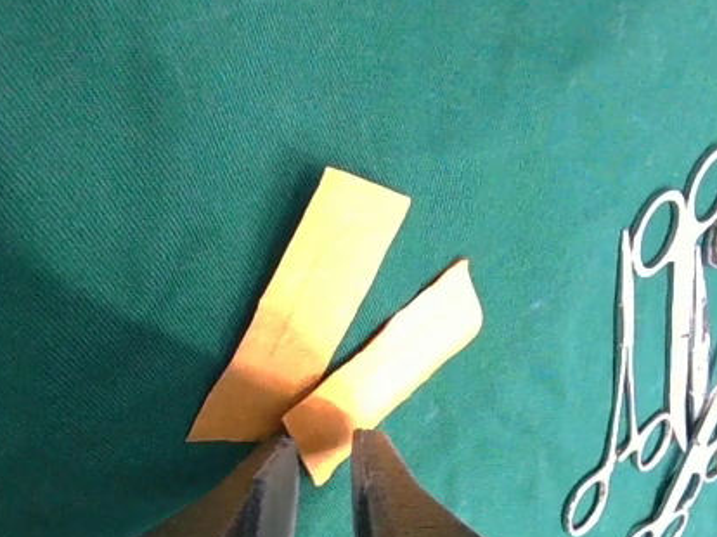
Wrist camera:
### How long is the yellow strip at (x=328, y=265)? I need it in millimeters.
It's about 57 mm long.

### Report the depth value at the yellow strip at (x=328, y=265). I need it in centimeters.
Around 13.1 cm.

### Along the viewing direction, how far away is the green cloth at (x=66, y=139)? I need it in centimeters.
Maybe 9.4 cm.

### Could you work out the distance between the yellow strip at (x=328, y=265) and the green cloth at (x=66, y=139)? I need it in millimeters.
That's roughly 53 mm.

